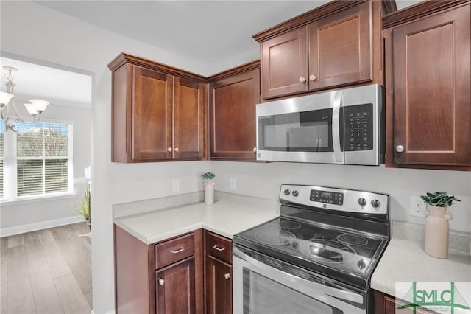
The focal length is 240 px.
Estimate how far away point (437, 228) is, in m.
1.250
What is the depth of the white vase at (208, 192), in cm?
248.8
